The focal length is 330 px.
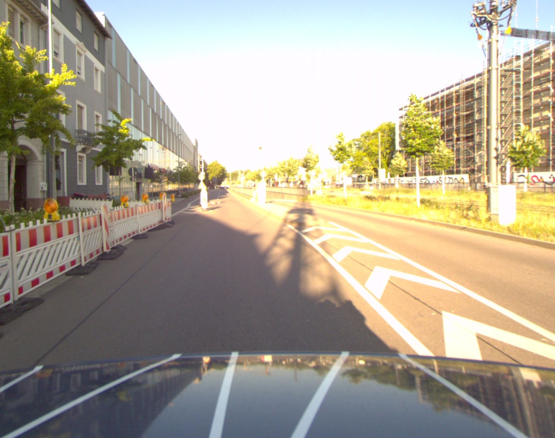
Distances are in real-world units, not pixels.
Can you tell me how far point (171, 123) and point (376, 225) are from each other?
58675mm

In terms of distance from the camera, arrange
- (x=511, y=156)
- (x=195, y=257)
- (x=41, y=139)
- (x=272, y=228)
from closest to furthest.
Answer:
1. (x=195, y=257)
2. (x=41, y=139)
3. (x=272, y=228)
4. (x=511, y=156)

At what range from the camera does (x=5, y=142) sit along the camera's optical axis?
855cm

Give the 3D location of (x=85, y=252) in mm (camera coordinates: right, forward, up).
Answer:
(-3824, 6101, -670)

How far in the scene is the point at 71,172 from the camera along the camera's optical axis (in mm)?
20298

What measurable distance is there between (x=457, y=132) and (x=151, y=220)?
7140cm

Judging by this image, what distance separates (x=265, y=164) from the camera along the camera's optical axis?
252 feet

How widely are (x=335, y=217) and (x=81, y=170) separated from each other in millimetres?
18752

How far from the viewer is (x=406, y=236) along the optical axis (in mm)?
10307

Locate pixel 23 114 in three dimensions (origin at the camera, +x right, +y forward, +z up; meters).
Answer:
(-7.41, 8.39, 3.02)

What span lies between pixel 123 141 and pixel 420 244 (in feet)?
56.2

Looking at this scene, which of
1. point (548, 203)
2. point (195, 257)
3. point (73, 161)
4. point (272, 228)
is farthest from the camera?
point (548, 203)

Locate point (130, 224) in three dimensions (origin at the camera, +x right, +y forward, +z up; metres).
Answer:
(-4.42, 9.28, -0.16)

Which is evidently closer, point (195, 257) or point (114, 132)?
point (195, 257)

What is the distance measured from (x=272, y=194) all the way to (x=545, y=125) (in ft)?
132

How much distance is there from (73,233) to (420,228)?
1076 centimetres

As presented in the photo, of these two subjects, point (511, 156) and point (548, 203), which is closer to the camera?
point (548, 203)

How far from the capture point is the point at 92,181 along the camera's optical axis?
77.5 feet

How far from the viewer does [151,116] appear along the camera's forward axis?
4466 centimetres

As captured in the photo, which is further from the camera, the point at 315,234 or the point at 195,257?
the point at 315,234

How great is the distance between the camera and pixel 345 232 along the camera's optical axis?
442 inches

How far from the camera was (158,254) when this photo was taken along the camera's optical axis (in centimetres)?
802

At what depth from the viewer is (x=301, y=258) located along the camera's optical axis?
7.58 metres
